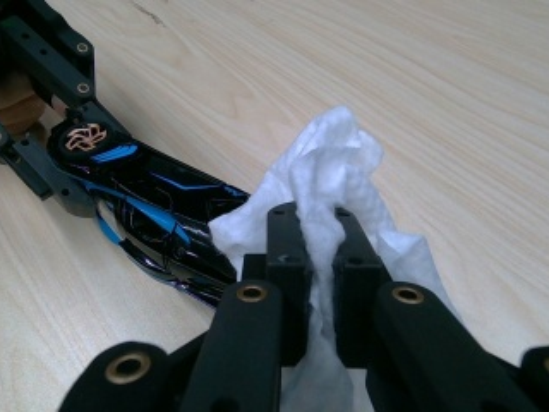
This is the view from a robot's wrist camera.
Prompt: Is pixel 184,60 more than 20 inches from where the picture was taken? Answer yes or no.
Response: no

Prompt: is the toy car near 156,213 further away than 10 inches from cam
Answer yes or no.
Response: no

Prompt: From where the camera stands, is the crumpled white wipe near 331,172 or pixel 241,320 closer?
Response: pixel 241,320

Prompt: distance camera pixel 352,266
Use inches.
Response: 2.9

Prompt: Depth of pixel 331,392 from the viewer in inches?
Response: 3.1

